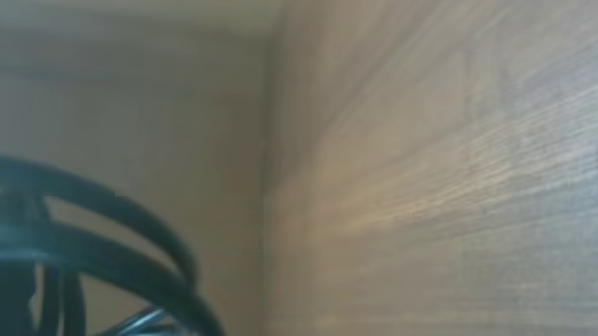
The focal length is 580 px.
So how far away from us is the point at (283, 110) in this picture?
about 0.841 m
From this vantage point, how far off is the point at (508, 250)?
about 0.297 m
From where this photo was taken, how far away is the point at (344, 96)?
about 0.578 m
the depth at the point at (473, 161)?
about 0.339 m
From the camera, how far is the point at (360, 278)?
about 0.502 m
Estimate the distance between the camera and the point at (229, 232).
about 0.905 m
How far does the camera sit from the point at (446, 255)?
about 0.361 m
